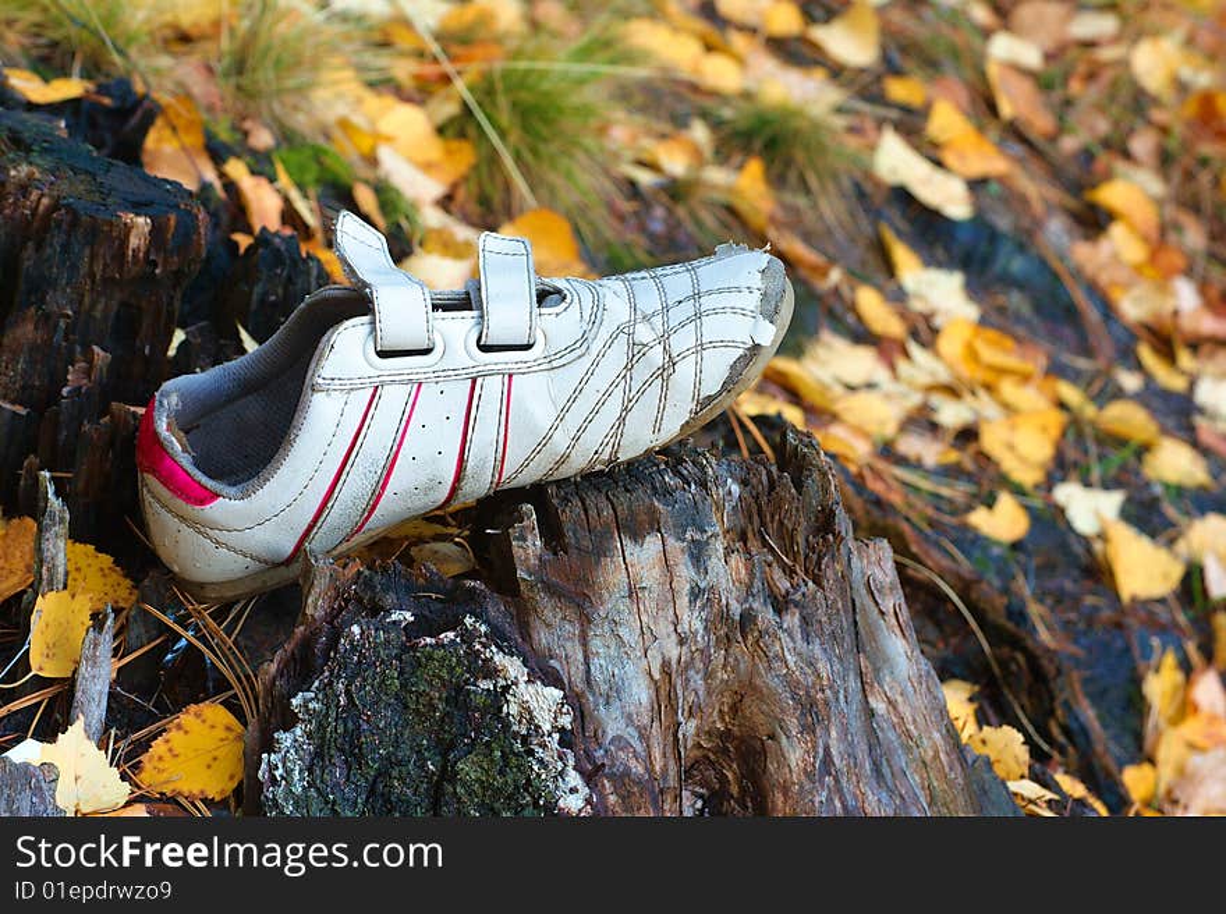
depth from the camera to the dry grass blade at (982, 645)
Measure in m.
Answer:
1.03 m
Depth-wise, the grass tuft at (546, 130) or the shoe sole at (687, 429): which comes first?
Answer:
The shoe sole
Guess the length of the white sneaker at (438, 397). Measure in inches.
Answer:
10 in
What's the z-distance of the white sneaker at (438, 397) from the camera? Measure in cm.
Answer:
79 cm
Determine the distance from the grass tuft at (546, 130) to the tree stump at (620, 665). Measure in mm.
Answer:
523 mm
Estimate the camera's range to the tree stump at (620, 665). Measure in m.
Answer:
0.78 m
